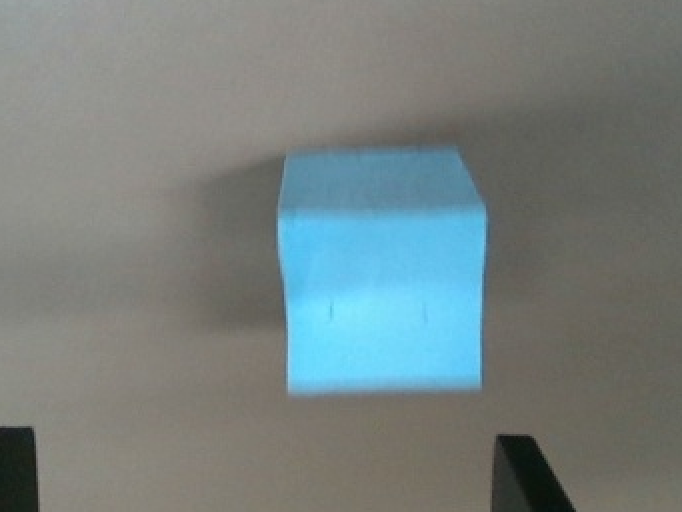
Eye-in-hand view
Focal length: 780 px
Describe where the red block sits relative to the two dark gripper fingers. The block is blue, not red.
Taking the surface at (x=309, y=219) as the closer one, how much farther is the surface at (x=625, y=59) (inches)? about 1.8 inches
At what distance from the camera does the surface at (x=239, y=31) appear (inches)? about 9.9 inches
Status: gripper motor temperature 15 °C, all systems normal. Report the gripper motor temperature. 15 °C
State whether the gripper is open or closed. The gripper is open.
What distance separates the sky-blue cube @ (x=383, y=271) from the camera (inches)? about 8.7 inches
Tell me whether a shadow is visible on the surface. Yes, there is.
